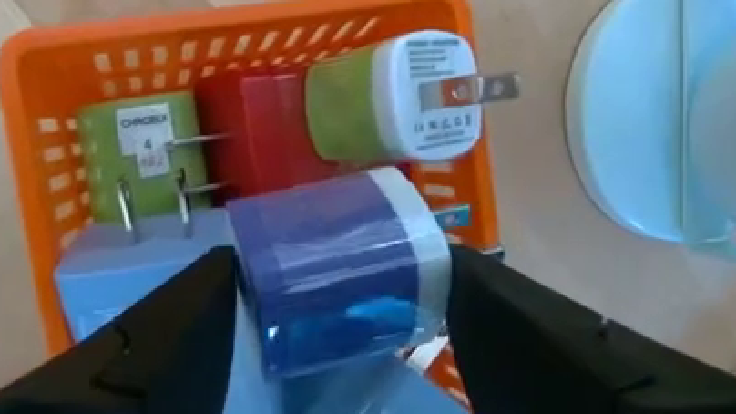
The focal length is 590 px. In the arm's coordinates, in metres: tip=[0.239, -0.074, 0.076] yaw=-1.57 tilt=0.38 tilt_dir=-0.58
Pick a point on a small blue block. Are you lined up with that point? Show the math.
Small blue block: pixel (337, 285)
Spot straight below the gripper: (348, 272)
Gap right in the image ≈ -0.006 m
Gap up in the image ≈ 0.001 m
Image right, in the arm's axes = (cos(yaw), sin(yaw)) = (cos(-1.57), sin(-1.57)) = (0.001, -1.000)
Image up, in the arm's axes = (-sin(yaw), cos(yaw)) = (1.000, 0.001)
Move = gap right · image right + gap up · image up = -0.006 · (0.001, -1.000) + 0.001 · (1.000, 0.001) = (0.001, 0.006) m
Goal = tip + move = (0.239, -0.074) + (0.001, 0.006) = (0.240, -0.068) m
Distance to move = √(0.001² + 0.006²) = 0.006 m
Lined up (within 0.02 m)? 0.006 < 0.02, so yes
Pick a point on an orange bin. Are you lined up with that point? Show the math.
Orange bin: pixel (57, 77)
Spot straight below the gripper: (348, 272)
Gap right in the image ≈ -0.058 m
Gap up in the image ≈ 0.039 m
Image right, in the arm's axes = (cos(yaw), sin(yaw)) = (cos(-1.57), sin(-1.57)) = (0.001, -1.000)
Image up, in the arm's axes = (-sin(yaw), cos(yaw)) = (1.000, 0.001)
Move = gap right · image right + gap up · image up = -0.058 · (0.001, -1.000) + 0.039 · (1.000, 0.001) = (0.039, 0.058) m
Goal = tip + move = (0.239, -0.074) + (0.039, 0.058) = (0.278, -0.016) m
Distance to move = √(0.039² + 0.058²) = 0.070 m
Lined up (within 0.02 m)? 0.070 ≥ 0.02, so no
